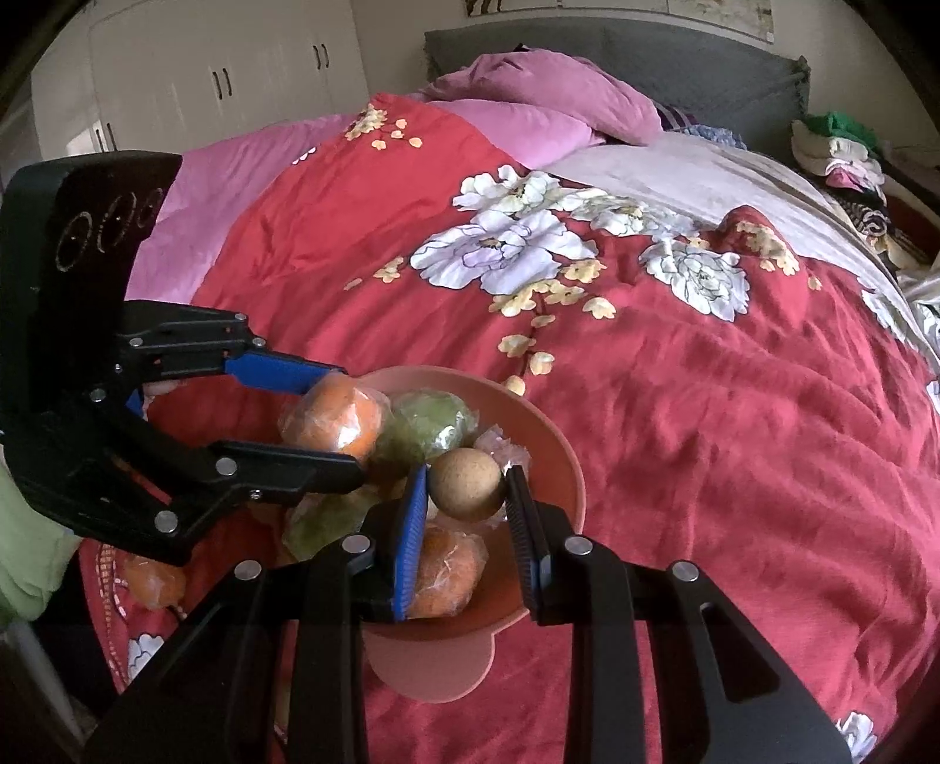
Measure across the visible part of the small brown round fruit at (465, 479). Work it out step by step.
Physical size ≈ 2.5 cm
Edge pixels: (462, 447), (471, 522)
Size in the image = √((471 − 462)² + (522 − 447)²) = 76 px
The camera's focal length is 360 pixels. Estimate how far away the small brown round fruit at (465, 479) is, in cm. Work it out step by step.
Distance = focal length × physical size ÷ size in the image = 360 × 2.5 ÷ 76 = 11.8 cm
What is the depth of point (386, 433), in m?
0.150
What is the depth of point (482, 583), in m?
0.127
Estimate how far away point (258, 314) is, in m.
0.293
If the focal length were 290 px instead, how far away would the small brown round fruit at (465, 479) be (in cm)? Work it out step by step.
Distance = focal length × physical size ÷ size in the image = 290 × 2.5 ÷ 76 = 9.5 cm
